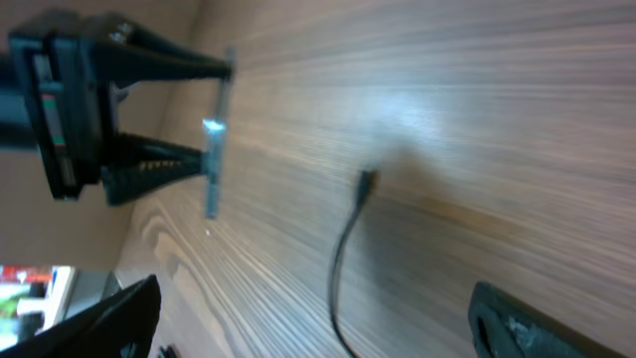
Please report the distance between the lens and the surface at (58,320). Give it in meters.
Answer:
1.712 m.
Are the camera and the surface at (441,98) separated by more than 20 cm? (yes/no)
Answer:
Yes.
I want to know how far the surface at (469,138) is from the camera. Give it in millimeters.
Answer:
257 mm.
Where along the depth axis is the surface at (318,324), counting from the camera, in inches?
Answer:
12.6 in.
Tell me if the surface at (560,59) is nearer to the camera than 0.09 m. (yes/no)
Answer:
No.
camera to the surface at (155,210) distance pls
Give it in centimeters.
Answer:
69.3 cm.
